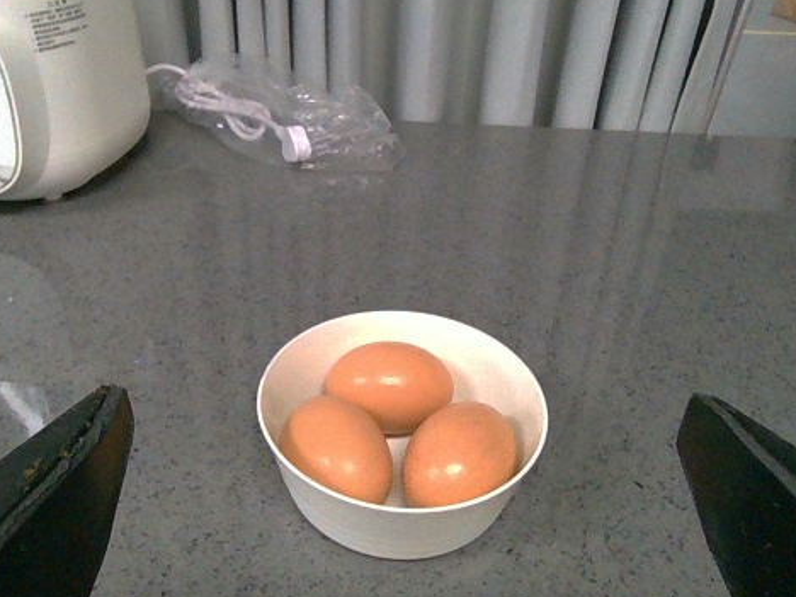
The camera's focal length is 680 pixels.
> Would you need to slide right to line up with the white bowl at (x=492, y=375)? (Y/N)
Y
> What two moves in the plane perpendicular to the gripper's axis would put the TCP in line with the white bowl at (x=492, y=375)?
6.1cm to the right, 13.0cm down
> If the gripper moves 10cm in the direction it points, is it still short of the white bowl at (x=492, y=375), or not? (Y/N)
Y
